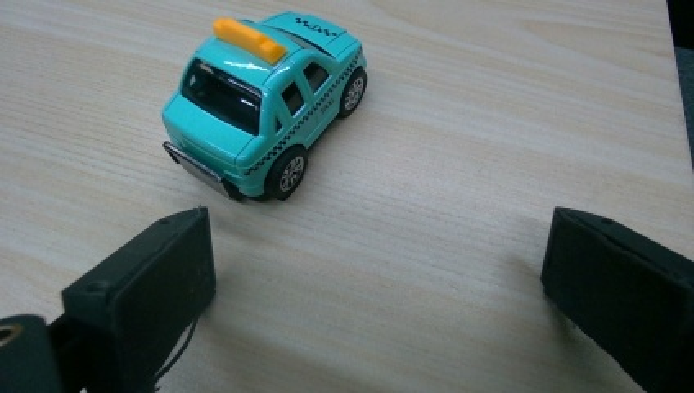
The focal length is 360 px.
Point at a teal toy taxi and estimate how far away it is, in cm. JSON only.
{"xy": [274, 81], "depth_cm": 8.9}
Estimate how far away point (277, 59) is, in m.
0.090
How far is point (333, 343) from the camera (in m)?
0.091
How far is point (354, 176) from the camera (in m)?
0.115
